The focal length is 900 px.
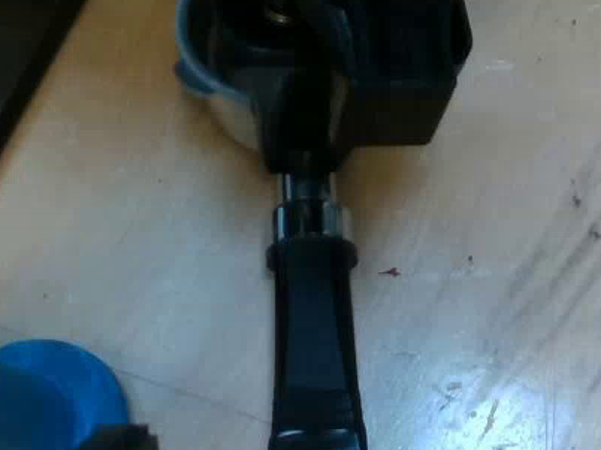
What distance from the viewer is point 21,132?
0.29 meters

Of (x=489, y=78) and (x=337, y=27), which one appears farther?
(x=489, y=78)

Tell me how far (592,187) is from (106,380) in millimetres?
152

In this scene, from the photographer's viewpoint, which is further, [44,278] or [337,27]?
[44,278]

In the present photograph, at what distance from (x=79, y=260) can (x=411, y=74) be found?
0.14 m

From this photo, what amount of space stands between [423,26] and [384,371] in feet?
0.36

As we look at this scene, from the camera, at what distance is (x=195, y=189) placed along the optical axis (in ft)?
0.92

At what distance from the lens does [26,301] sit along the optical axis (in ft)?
0.90

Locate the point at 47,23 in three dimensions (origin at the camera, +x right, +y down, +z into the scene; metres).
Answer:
(-0.073, -0.058, 0.276)

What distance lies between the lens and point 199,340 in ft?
0.87

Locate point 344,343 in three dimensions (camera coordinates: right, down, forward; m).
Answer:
(0.012, 0.032, 0.241)

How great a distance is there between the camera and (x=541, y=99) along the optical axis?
281 mm

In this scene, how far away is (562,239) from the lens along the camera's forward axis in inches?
10.46

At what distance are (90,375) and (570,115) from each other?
0.16 m

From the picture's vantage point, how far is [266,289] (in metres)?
0.27

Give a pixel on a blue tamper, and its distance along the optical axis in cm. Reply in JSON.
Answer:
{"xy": [14, 429], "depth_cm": 21.2}

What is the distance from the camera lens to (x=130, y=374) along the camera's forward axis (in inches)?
10.40

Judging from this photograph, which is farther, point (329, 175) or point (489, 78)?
point (489, 78)
